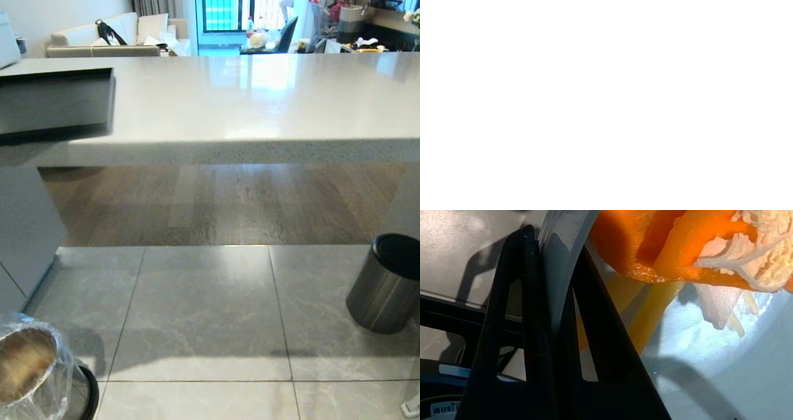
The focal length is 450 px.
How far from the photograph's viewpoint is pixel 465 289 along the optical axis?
0.717 m

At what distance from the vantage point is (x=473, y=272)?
2.336 feet

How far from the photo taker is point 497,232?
27.32 inches

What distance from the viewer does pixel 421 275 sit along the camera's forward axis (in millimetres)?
685

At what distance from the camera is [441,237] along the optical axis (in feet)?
2.201

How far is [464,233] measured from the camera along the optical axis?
2.230 ft
